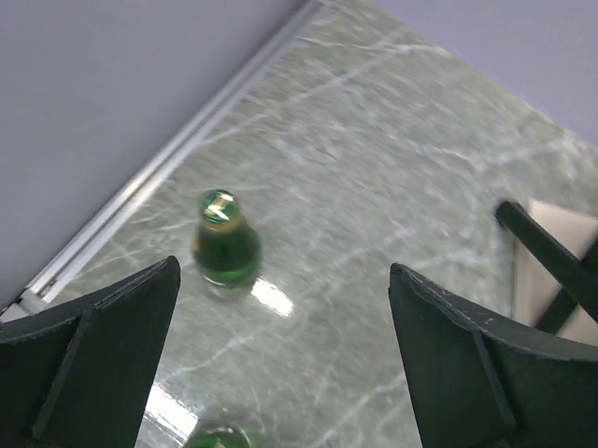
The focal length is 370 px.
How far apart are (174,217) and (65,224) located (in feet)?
0.389

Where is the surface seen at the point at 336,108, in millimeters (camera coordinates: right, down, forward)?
(54, -163, 506)

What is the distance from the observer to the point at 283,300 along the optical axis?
41.6cm

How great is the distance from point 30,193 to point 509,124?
613 mm

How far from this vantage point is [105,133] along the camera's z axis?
37.8 cm

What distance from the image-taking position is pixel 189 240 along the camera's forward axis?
423 mm

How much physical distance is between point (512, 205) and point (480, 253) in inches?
2.79

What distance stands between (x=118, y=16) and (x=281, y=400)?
1.297ft

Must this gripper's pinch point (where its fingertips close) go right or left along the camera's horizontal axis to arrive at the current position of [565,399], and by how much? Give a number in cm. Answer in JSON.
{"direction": "right", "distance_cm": 4.5}

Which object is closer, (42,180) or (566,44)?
(42,180)

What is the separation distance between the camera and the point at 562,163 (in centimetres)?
53.1

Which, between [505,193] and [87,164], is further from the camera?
[505,193]

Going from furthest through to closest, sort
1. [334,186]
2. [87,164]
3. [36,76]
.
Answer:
[334,186] → [87,164] → [36,76]

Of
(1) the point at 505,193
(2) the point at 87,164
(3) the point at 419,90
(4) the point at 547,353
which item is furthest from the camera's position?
(3) the point at 419,90

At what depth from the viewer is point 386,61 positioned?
546 millimetres

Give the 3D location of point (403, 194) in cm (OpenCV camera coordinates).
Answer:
(13.8, -4.2, 47.9)

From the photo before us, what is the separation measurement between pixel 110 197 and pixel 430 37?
52.8 centimetres

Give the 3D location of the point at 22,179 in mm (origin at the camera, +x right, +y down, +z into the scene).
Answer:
(-245, -42, 322)

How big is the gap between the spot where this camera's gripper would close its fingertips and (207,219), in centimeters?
11.0

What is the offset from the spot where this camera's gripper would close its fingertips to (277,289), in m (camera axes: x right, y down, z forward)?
(-0.017, 0.055, 0.270)

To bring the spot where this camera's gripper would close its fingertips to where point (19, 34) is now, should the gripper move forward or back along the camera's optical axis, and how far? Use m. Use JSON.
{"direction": "forward", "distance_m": 0.099}

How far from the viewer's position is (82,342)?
0.276ft

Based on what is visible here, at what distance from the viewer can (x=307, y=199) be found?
1.504ft

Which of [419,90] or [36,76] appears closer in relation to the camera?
[36,76]

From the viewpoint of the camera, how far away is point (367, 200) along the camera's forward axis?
47.0cm

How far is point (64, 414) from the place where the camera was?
0.257 ft

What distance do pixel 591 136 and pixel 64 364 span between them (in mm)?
710
